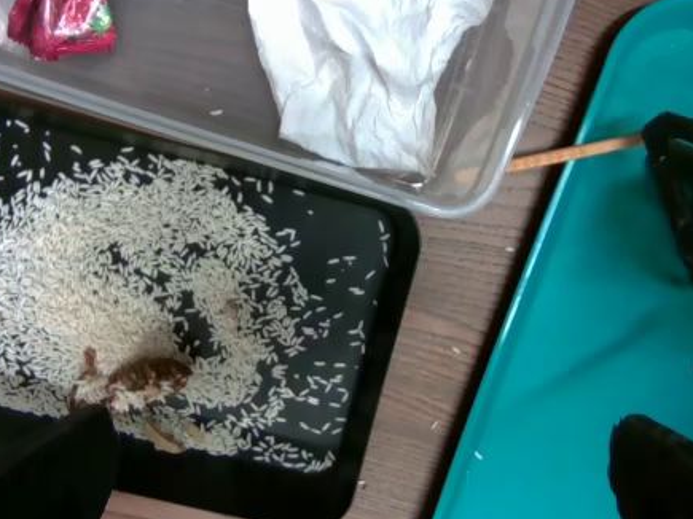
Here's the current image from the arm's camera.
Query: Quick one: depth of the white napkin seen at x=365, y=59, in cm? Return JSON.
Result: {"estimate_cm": 26.1}
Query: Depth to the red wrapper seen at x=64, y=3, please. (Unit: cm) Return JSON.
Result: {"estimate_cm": 26.2}
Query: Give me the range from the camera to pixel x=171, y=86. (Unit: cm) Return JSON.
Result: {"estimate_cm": 29.0}
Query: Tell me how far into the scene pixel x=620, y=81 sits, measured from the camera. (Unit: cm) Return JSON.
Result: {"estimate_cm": 28.5}
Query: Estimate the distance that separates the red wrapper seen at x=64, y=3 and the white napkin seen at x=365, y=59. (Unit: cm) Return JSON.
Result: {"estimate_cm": 15.4}
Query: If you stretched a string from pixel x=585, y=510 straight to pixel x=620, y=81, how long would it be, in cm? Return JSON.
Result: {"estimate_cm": 26.2}
